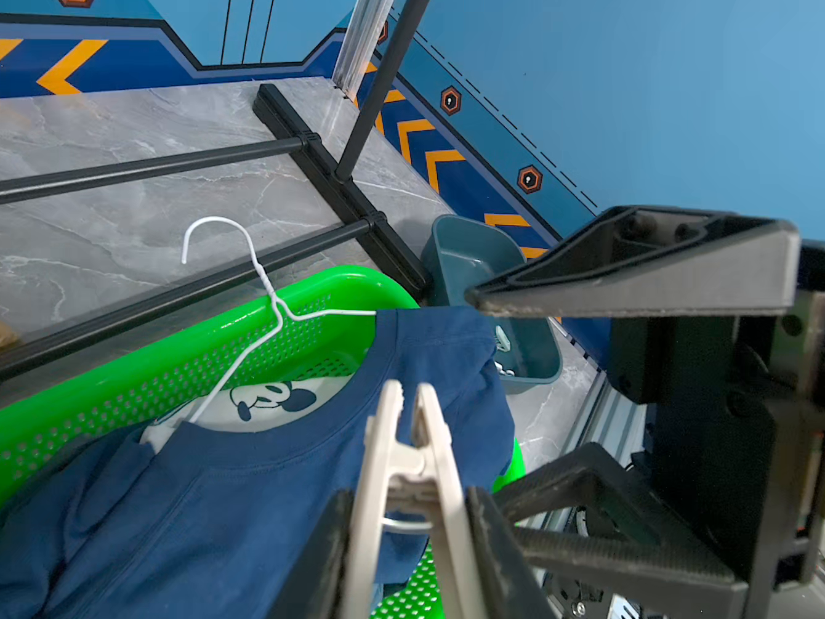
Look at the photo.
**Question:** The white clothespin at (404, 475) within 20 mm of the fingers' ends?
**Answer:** yes

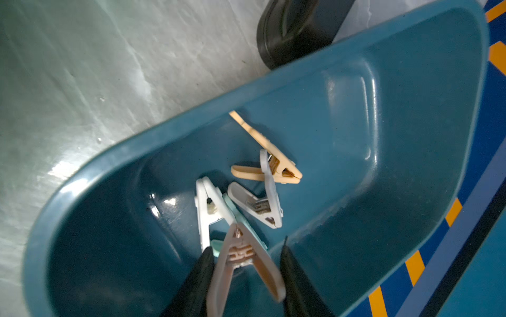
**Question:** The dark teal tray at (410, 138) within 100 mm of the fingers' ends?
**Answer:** no

